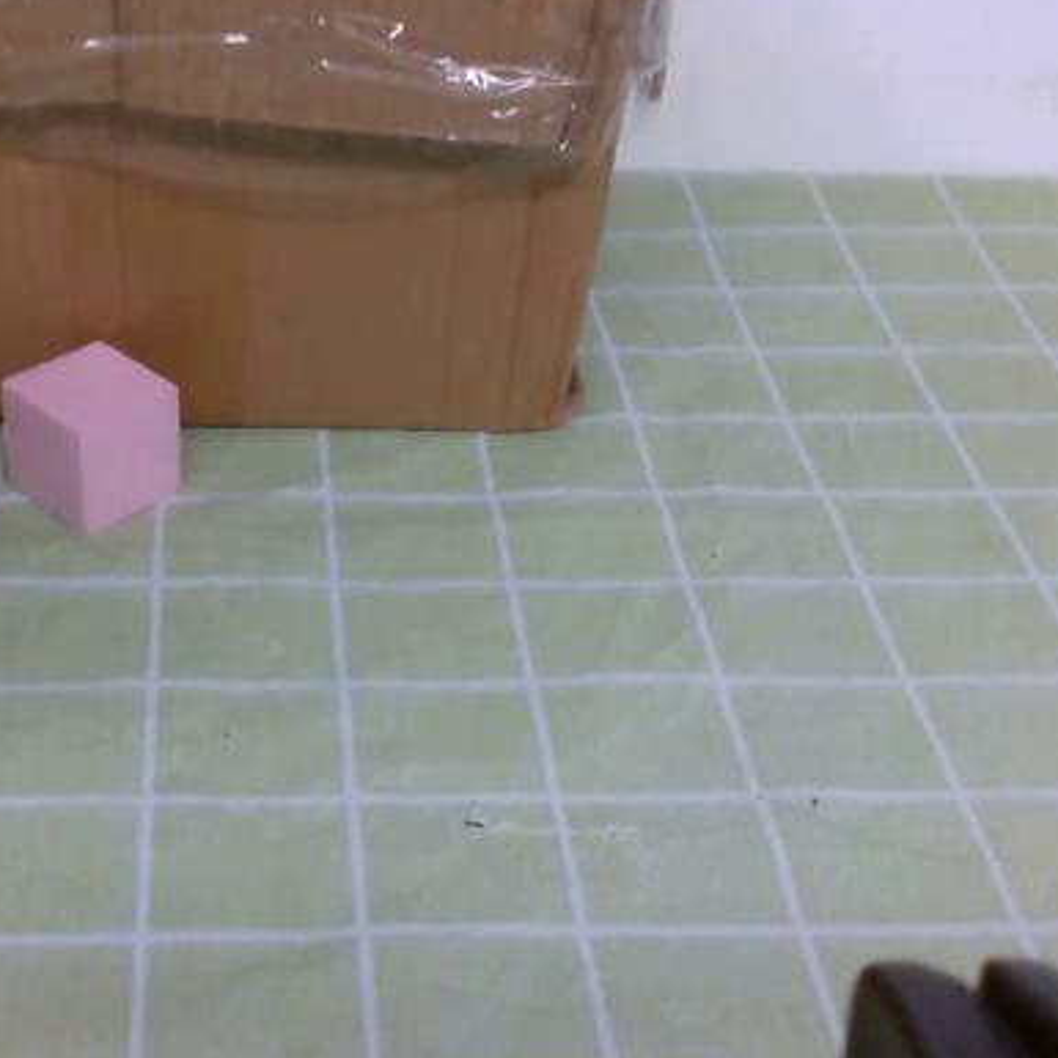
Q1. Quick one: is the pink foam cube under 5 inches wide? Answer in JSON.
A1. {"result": true}

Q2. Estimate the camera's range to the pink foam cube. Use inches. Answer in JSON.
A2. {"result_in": 19.3}

